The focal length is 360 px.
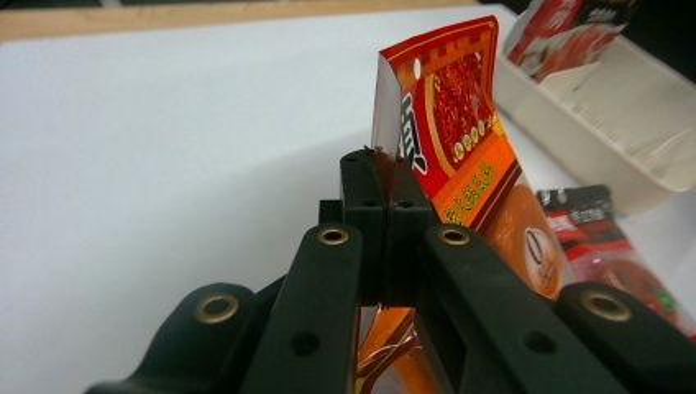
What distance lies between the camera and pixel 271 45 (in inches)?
14.62

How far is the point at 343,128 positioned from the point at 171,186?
5.98 inches

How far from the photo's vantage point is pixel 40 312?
171 mm

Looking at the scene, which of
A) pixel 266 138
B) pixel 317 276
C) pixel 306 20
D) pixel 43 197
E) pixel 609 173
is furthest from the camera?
pixel 306 20

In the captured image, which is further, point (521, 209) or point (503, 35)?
point (503, 35)

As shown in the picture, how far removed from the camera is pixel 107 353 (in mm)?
168

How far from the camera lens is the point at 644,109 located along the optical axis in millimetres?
409

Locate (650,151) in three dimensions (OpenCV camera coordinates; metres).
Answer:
(0.355, -0.054, 0.414)

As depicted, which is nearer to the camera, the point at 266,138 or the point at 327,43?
the point at 266,138

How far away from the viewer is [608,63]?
1.389ft

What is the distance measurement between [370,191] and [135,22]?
38.1 cm

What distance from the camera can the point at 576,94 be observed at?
0.457 metres

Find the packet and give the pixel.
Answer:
[455, 115]

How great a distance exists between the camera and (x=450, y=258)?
0.228 ft

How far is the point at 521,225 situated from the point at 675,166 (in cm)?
35.7

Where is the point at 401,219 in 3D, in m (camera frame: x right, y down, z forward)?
(0.013, 0.005, 0.084)

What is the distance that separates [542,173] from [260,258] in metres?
0.300

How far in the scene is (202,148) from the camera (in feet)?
0.861
